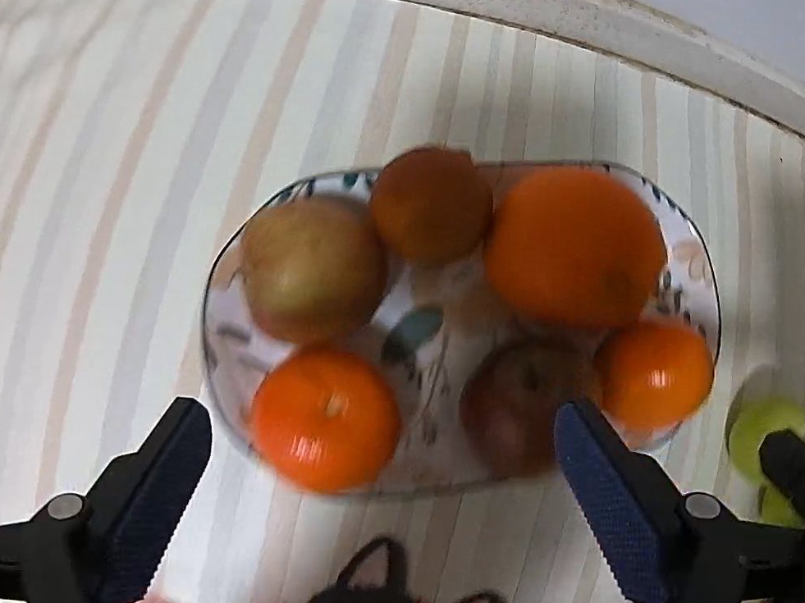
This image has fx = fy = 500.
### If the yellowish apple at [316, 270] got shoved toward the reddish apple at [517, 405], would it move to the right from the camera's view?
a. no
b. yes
b. yes

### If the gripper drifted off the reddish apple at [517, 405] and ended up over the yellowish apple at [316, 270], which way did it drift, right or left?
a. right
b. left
b. left

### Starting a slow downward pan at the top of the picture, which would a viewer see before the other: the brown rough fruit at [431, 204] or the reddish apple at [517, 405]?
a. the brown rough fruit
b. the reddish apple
a. the brown rough fruit

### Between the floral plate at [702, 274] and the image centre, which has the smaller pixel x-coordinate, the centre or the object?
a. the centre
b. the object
a. the centre

